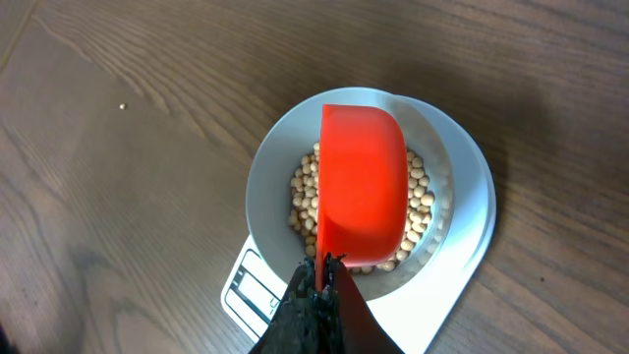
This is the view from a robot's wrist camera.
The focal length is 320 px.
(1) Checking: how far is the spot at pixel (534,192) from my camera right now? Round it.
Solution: The depth of the spot at pixel (534,192) is 20 cm.
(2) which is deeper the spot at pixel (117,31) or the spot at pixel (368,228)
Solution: Of the spot at pixel (117,31) and the spot at pixel (368,228), the camera is farther from the spot at pixel (117,31).
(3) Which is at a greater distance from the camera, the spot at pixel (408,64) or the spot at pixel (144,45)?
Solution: Looking at the spot at pixel (408,64) and the spot at pixel (144,45), the one further back is the spot at pixel (144,45).
